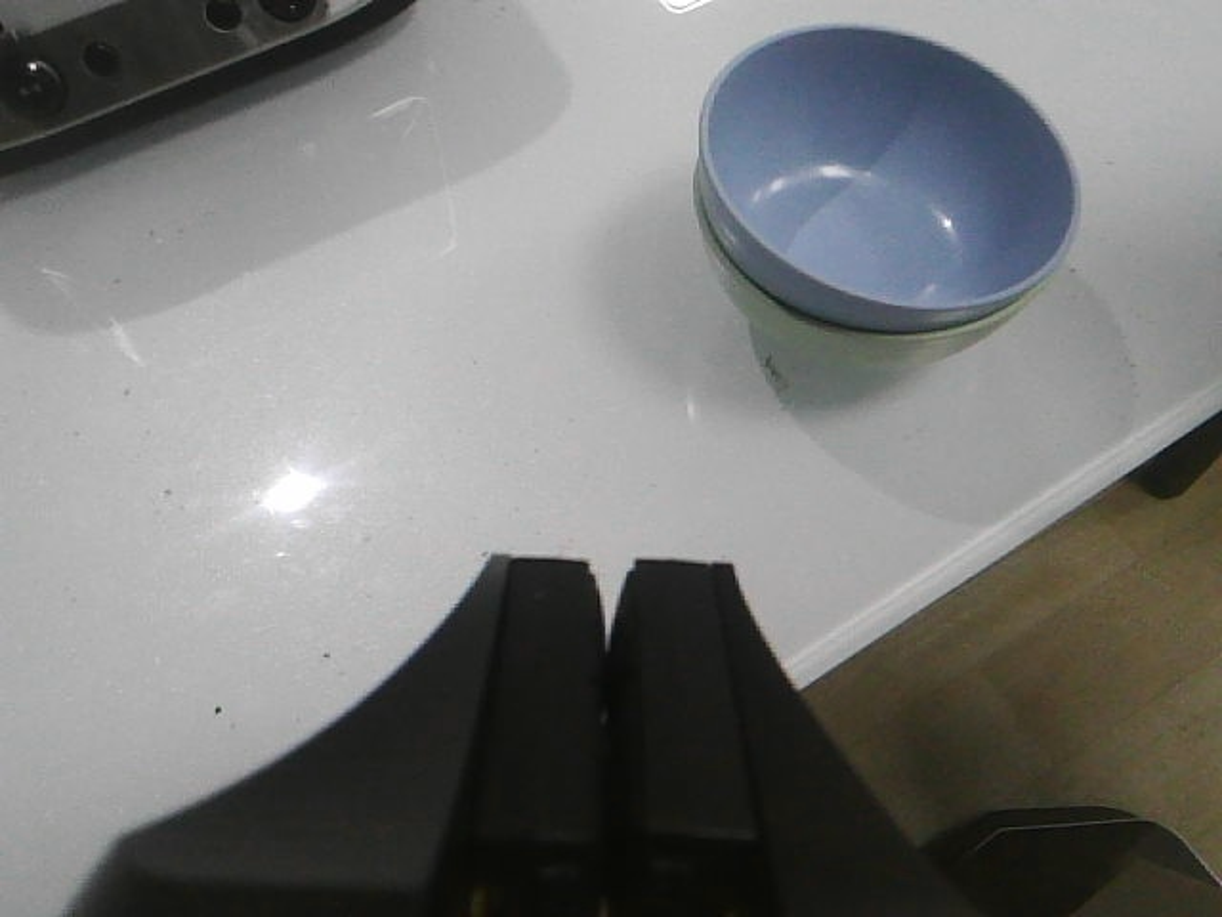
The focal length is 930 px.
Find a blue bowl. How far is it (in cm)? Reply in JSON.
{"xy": [884, 182], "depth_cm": 38.3}
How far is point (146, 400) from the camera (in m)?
0.376
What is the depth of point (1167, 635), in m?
1.050
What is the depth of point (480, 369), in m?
0.375
